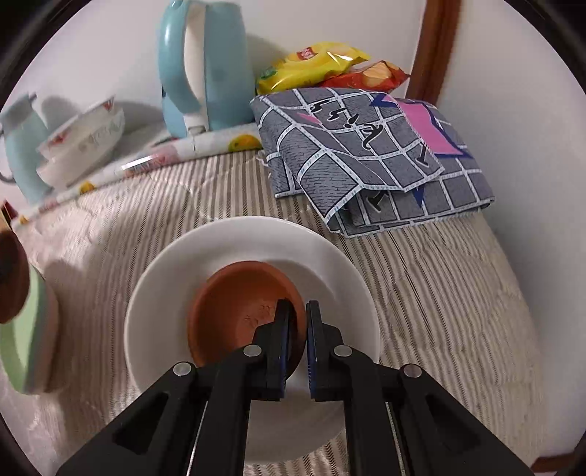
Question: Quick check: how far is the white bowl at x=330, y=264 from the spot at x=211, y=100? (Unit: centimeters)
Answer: About 25.3 cm.

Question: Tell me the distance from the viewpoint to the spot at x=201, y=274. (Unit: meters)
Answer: About 0.122 m.

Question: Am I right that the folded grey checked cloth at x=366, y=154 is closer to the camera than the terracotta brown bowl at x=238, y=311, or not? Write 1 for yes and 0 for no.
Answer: 0

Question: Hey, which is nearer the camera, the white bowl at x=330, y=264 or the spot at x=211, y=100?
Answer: The white bowl at x=330, y=264.

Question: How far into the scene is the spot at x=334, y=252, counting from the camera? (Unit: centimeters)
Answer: About 11.3 cm.

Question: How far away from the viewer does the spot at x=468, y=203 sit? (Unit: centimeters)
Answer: About 20.0 cm.

